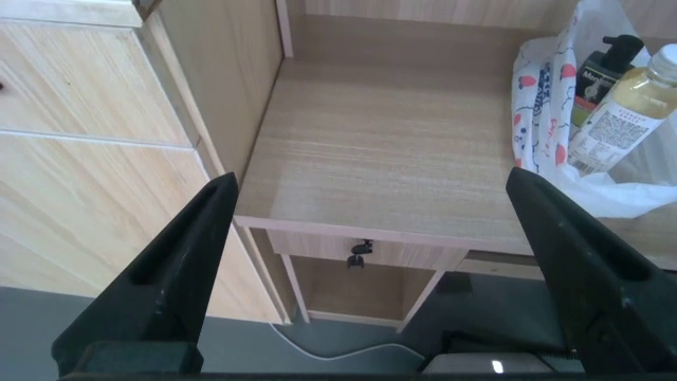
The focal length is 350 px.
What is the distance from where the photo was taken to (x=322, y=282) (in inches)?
39.44

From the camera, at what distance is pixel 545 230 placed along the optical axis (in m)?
0.10

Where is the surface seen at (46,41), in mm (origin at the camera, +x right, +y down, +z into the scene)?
(-217, -118, 263)

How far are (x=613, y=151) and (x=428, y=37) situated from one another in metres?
0.38

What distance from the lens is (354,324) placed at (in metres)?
1.06

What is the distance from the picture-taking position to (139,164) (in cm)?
38.8

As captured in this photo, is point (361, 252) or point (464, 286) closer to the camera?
point (361, 252)

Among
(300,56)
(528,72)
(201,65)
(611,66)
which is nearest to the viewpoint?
(201,65)

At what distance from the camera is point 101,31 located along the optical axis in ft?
0.81

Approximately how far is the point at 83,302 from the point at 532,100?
1.33 meters

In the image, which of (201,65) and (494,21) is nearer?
(201,65)

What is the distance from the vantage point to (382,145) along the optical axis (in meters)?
0.51

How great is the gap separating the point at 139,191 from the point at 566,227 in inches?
18.22

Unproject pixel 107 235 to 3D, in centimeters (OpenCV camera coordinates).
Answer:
(-37.3, 6.1, 57.5)

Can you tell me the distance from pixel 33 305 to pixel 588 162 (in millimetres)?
1487

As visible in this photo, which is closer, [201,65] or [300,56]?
[201,65]

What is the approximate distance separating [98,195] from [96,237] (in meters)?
0.17

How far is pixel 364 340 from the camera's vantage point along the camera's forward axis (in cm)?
103.9

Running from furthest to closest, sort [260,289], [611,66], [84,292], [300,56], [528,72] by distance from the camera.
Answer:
[84,292]
[260,289]
[300,56]
[528,72]
[611,66]

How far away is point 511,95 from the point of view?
22.59 inches

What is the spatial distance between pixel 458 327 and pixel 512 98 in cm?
76.5

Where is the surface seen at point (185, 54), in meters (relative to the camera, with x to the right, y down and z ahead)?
(-0.129, -0.124, 0.302)

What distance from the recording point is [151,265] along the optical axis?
8.7cm
